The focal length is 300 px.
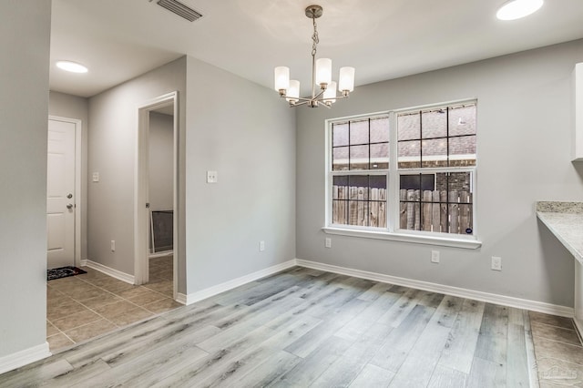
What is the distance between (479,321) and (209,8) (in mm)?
3304

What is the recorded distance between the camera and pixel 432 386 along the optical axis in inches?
68.8

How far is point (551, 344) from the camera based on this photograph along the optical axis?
2.19m

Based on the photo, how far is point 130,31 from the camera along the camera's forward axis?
8.20 feet

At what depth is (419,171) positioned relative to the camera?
3486 mm

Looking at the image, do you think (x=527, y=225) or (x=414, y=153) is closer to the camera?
(x=527, y=225)

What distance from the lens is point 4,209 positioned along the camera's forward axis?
186 cm

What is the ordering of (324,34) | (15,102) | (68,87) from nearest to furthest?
(15,102)
(324,34)
(68,87)

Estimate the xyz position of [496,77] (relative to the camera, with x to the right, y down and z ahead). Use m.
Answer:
(2.03, -1.15, 2.97)

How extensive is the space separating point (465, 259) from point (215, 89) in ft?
10.5

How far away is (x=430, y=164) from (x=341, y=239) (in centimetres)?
146

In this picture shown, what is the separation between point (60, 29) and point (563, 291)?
4.89 m

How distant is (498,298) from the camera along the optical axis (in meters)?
2.96

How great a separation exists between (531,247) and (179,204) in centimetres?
341

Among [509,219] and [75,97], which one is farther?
[75,97]

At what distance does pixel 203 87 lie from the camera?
312cm

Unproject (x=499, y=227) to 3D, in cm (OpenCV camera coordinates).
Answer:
(206, 33, 297)

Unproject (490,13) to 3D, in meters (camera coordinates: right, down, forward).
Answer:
(1.48, -1.34, 2.23)

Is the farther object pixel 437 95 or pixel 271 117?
pixel 271 117

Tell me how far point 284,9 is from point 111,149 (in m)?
3.03

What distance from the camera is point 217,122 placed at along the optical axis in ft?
10.8

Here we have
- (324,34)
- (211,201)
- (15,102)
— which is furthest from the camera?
(211,201)

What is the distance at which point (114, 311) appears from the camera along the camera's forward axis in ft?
9.22
